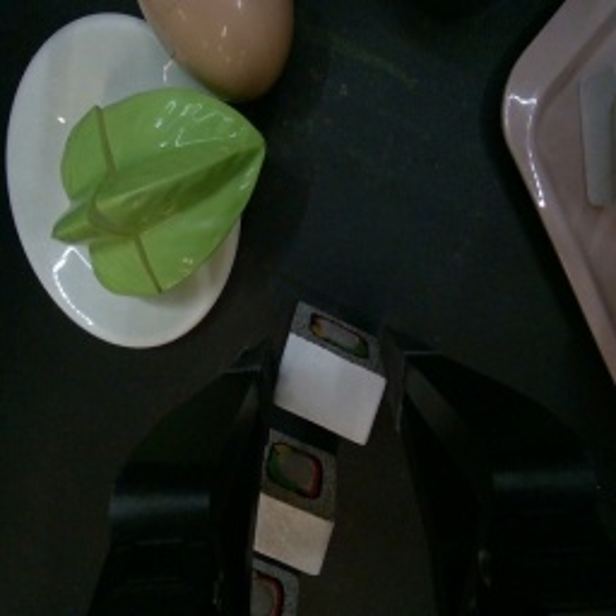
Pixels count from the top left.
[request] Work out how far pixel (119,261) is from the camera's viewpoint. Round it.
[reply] 13cm
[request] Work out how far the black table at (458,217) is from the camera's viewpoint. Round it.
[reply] 16cm
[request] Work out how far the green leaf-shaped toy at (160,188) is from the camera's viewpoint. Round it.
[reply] 11cm
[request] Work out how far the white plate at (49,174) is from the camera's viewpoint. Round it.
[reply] 15cm
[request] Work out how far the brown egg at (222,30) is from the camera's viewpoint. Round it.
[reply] 12cm
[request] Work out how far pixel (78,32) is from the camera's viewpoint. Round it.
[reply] 14cm
